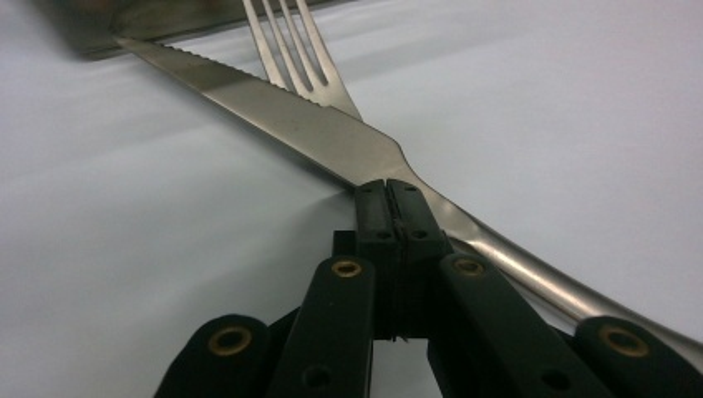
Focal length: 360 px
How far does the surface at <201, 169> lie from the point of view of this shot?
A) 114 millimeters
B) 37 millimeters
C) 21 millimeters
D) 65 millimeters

A) 114 millimeters

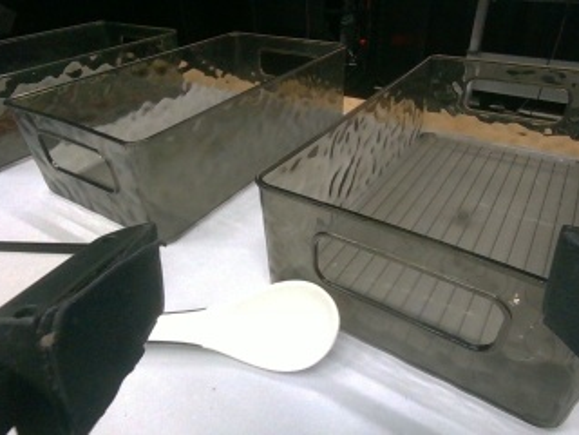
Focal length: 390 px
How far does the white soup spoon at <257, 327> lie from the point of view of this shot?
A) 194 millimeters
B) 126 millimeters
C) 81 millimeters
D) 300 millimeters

A) 194 millimeters

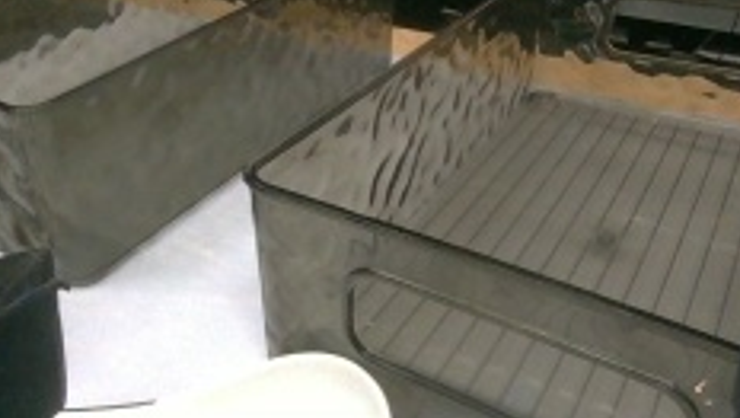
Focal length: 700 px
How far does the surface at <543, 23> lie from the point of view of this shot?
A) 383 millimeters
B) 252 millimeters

A) 383 millimeters

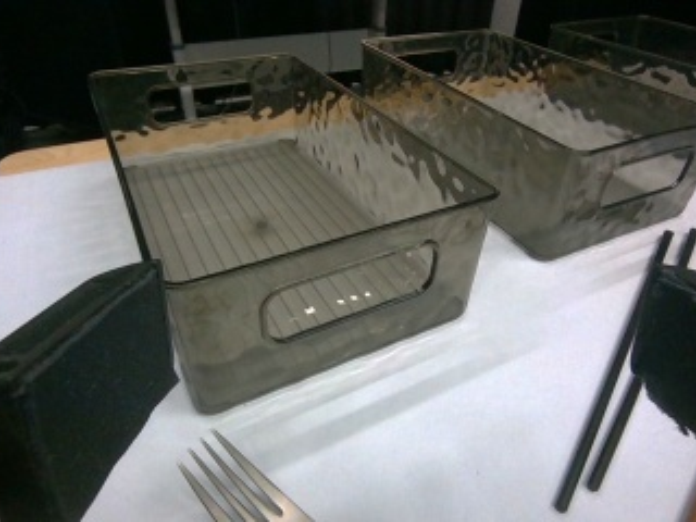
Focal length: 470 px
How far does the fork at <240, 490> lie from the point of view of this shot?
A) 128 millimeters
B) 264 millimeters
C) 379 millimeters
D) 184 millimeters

D) 184 millimeters

